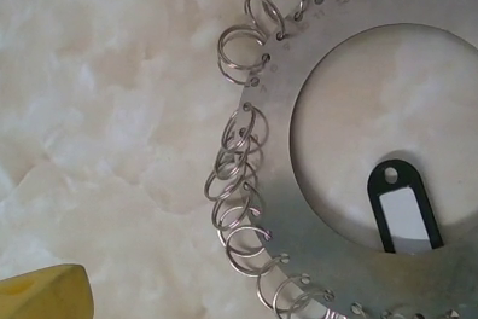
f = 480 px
If the gripper is at the image centre, which way, right or left, must it move in the image to get away from the black tag at <404, 204>? -> left
If a pointer moved straight across the picture from left to right, would it pass the wide metal disc before the black tag at <404, 204>? -> yes
